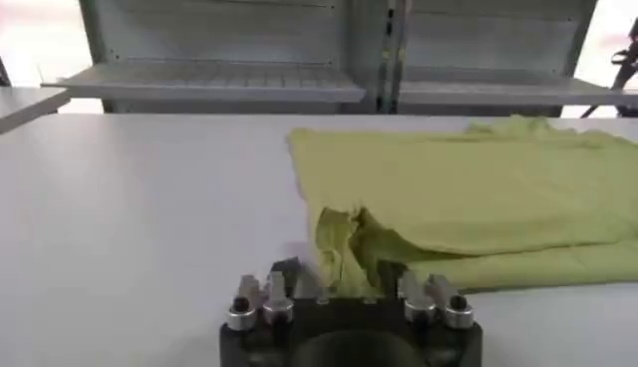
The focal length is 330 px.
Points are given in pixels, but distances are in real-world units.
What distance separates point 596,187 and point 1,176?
2.023 ft

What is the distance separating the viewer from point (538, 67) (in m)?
1.397

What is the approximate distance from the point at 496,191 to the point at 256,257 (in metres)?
0.255

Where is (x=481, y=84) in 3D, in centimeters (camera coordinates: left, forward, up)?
(-56.6, 114.4, 36.1)

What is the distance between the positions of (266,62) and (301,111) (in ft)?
0.745

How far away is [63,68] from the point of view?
1258mm

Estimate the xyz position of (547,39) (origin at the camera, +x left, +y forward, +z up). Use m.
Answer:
(-0.940, 1.346, 0.612)

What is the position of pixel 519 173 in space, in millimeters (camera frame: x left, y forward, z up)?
(-233, 382, 17)

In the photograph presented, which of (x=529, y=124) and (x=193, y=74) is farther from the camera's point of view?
(x=193, y=74)

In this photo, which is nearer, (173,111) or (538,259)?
(538,259)

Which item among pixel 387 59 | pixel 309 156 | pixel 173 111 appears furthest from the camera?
pixel 173 111

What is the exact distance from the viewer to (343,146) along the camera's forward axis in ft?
1.381

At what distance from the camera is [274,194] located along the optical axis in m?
0.317

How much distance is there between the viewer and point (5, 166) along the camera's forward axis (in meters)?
0.337

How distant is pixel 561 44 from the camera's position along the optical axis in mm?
1361

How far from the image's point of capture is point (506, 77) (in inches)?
49.73

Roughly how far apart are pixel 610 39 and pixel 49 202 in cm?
193.1

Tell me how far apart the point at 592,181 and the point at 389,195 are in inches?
9.80

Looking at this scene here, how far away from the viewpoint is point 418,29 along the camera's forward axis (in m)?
1.271

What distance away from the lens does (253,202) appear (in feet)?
0.992

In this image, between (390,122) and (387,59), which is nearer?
(390,122)

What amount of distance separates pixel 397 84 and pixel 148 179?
73.7 centimetres

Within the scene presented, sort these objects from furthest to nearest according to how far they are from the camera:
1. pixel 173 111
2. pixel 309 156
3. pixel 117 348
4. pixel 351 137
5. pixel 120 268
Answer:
pixel 173 111
pixel 351 137
pixel 309 156
pixel 120 268
pixel 117 348
